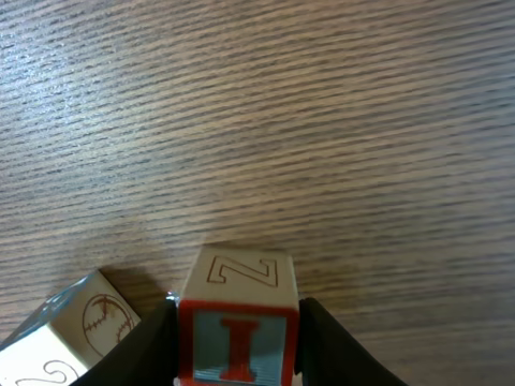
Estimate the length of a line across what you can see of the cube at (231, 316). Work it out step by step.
Real size ≈ 2.8 cm
Edges: (179, 316), (298, 316)
Size in pixels = 298 − 179 = 119 px
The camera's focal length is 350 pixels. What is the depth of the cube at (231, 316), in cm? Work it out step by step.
Depth = focal length × real size / size in pixels = 350 × 2.8 / 119 = 8.2 cm
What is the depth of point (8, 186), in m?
0.116
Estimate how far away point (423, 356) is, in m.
0.119
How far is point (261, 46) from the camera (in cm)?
9.4
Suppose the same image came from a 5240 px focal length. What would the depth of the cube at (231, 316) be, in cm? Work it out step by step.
Depth = focal length × real size / size in pixels = 5240 × 2.8 / 119 = 123.3 cm
